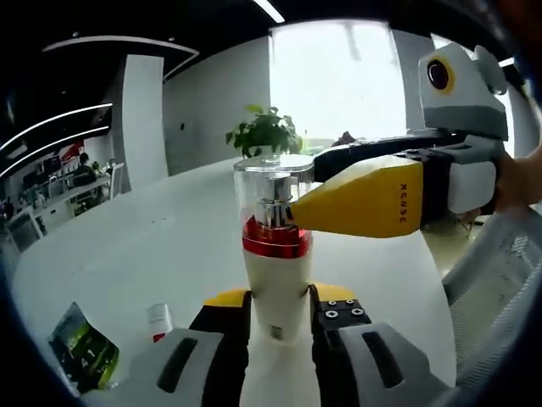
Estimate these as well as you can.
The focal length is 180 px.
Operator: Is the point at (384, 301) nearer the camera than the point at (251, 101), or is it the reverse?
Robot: The point at (384, 301)
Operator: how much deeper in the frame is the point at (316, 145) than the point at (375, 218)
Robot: 2.10m
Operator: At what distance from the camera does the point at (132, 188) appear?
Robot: 1.96m
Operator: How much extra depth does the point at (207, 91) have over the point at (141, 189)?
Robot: 1.71m
